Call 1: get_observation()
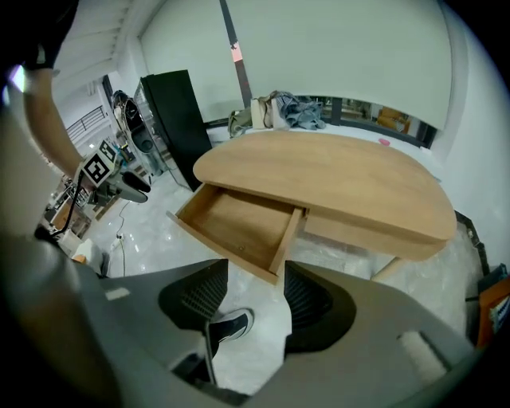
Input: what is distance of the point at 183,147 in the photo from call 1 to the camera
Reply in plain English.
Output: It's roughly 86.2 centimeters from the lens.
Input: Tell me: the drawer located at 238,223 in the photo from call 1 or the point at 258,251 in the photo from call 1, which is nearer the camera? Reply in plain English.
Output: Going with the point at 258,251 in the photo from call 1.
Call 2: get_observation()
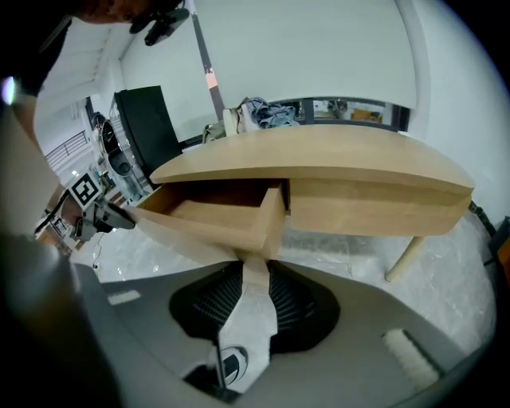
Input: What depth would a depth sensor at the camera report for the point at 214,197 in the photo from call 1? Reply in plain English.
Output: The camera is 44.4 centimeters from the point at 214,197 in the photo from call 1.
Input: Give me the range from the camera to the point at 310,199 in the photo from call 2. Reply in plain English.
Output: It's roughly 16.0 centimeters from the lens.
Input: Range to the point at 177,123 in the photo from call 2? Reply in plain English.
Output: Looks like 116.6 centimeters.
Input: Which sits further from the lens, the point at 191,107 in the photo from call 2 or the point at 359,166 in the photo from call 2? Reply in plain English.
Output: The point at 191,107 in the photo from call 2 is the farther one.
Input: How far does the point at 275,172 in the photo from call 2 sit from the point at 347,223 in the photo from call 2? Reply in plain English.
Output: They're about 14.4 centimeters apart.
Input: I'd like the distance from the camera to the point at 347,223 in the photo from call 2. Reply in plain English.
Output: 16.4 centimeters.
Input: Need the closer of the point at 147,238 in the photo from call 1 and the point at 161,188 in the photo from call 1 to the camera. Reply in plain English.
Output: It looks like the point at 147,238 in the photo from call 1 is nearer.
